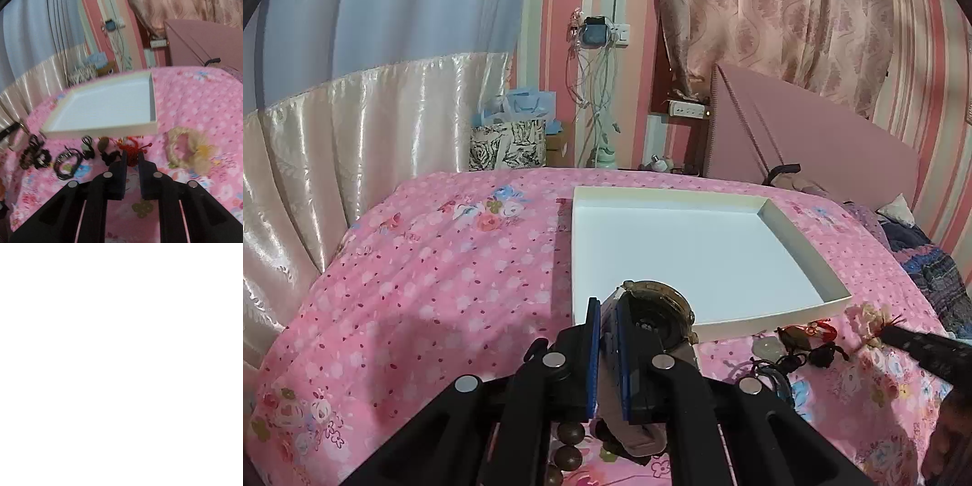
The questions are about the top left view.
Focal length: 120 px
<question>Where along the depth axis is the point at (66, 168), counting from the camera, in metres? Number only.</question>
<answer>0.201</answer>
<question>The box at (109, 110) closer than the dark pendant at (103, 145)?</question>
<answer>no</answer>
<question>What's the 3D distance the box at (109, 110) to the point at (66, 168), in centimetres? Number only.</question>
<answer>17.8</answer>
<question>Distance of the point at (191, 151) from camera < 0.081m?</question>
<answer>no</answer>
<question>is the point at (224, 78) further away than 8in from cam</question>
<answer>yes</answer>
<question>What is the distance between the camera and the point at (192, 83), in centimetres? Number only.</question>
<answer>27.0</answer>
